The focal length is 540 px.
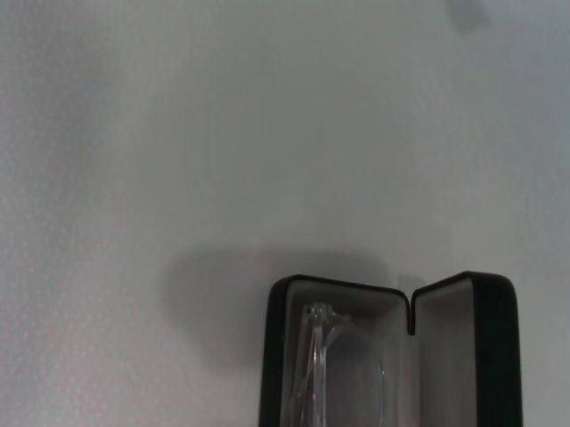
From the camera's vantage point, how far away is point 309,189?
26.0 centimetres

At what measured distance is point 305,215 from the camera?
0.844ft

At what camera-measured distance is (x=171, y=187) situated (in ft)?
0.773

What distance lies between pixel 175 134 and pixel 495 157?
0.602ft

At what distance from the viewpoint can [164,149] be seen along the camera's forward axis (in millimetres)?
237

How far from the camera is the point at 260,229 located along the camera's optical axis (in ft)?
0.812

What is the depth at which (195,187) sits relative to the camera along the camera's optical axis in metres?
0.240

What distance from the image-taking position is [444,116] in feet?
0.991

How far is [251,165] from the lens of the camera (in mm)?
251

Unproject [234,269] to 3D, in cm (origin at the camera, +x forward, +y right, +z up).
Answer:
(24.0, -2.5, -2.5)

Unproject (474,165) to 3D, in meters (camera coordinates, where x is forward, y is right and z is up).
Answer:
(0.305, 0.103, 0.028)

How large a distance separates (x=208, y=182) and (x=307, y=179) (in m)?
0.049

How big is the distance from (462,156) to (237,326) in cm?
15.9

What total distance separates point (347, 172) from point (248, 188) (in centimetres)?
5.4
